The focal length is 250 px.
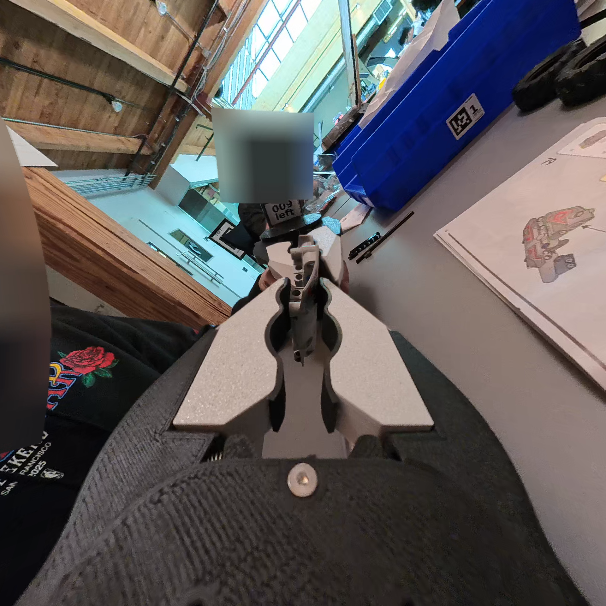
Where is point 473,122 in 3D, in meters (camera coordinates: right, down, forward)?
(0.218, -0.231, 0.325)

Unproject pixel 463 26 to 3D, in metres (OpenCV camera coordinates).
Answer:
(0.254, -0.438, 0.403)

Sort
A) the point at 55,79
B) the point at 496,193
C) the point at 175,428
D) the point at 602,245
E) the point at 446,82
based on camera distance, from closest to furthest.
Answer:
the point at 175,428
the point at 602,245
the point at 496,193
the point at 446,82
the point at 55,79

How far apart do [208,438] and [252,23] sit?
592.6cm

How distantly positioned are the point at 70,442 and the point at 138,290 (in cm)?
65.6

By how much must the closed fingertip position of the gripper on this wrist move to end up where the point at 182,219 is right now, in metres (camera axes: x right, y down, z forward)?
(-2.350, -1.613, 4.823)

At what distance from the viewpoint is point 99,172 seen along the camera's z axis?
12.817 feet

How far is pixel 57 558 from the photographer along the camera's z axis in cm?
4.3

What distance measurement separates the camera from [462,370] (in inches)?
5.72

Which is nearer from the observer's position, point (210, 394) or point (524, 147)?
point (210, 394)

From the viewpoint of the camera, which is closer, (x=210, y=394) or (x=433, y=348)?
(x=210, y=394)

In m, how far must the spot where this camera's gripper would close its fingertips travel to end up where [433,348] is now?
0.100

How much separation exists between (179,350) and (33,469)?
218 millimetres

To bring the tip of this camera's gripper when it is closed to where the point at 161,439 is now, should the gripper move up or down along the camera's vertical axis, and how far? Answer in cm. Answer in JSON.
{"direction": "down", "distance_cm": 4.7}

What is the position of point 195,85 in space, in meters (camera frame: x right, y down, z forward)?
(-1.694, -3.441, 4.020)

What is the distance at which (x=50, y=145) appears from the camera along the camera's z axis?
9.356 ft

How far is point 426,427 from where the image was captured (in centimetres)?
6.3

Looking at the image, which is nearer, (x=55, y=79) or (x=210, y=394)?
(x=210, y=394)

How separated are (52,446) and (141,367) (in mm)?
122

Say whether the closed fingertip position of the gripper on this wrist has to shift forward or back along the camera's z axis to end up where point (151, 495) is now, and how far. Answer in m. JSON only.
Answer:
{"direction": "back", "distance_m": 0.105}

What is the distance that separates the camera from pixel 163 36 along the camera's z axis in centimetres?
341.5

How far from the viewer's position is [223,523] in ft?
0.145

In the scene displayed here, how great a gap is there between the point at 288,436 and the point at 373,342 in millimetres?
180

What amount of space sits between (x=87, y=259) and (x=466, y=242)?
0.962 m

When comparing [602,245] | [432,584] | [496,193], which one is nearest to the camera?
[432,584]

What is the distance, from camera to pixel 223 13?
3757mm

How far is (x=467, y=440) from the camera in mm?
60
